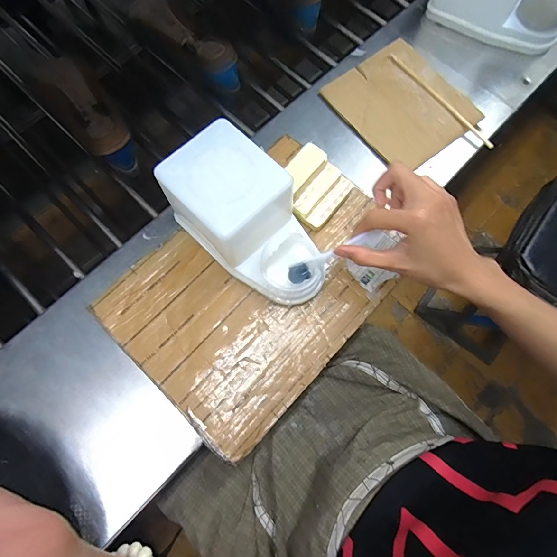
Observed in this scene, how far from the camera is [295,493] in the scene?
0.415 meters

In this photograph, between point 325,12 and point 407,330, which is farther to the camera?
point 407,330

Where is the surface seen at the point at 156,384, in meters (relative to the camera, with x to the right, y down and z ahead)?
(-0.133, 0.115, 0.369)

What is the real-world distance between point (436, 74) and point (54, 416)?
66.3cm

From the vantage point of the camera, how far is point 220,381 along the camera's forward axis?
37.1 cm

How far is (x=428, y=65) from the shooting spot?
50.3 cm

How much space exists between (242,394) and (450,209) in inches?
11.01

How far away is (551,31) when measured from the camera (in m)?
0.494

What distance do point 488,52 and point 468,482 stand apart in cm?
59.3

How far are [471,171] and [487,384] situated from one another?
84.1 cm

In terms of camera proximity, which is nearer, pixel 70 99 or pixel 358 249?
pixel 358 249

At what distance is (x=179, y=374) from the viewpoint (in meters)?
0.372

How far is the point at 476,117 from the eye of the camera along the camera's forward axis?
0.476 metres

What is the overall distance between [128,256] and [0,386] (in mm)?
195

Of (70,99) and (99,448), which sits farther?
(70,99)

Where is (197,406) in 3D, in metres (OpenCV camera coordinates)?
(-0.086, 0.136, 0.362)

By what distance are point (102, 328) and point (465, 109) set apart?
1.828ft

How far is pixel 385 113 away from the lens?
0.472 metres

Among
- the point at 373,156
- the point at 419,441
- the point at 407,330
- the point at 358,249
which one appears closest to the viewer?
the point at 358,249

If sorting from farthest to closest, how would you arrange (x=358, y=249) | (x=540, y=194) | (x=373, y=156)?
(x=540, y=194) → (x=373, y=156) → (x=358, y=249)

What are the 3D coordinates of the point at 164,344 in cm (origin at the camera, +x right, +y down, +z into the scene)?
(-12.8, 7.5, 38.3)

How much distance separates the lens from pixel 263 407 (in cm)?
36.3

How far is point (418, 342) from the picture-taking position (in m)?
1.183
